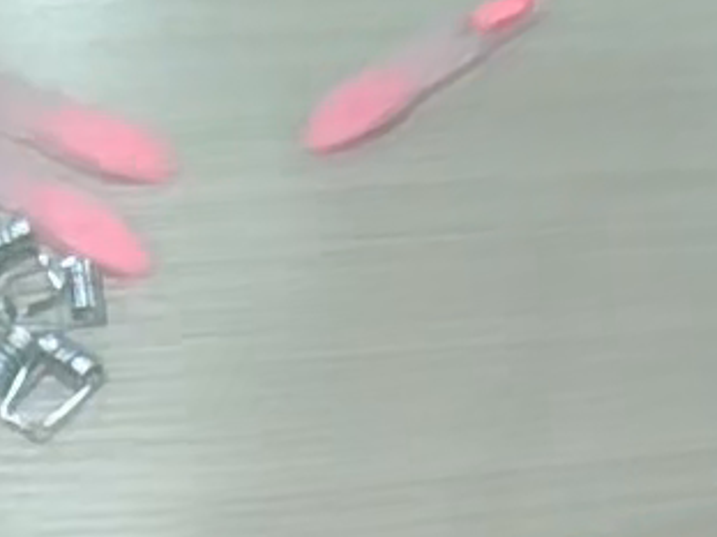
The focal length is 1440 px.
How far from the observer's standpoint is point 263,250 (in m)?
0.347

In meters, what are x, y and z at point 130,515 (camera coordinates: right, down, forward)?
(-0.049, 0.053, 0.306)

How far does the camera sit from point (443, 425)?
0.322m

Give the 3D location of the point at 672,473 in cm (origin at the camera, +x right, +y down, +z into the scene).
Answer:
(6.9, 4.5, 31.4)

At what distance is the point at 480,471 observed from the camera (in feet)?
1.033

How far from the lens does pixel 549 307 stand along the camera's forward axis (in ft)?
1.099

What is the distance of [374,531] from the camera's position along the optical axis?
305 millimetres

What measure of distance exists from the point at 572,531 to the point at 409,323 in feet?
0.206

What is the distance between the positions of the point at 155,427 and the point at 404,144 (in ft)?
0.324

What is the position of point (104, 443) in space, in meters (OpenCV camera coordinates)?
(-0.056, 0.039, 0.316)

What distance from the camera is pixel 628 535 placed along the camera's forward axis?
1.001 feet

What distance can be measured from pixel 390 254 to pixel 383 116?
0.141 feet

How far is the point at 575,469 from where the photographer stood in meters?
0.314

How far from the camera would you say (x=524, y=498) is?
1.019ft

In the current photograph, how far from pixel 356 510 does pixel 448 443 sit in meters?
0.027

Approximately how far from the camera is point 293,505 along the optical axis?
0.309 meters

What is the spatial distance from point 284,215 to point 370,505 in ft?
0.263

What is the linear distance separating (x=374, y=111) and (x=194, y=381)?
0.090m
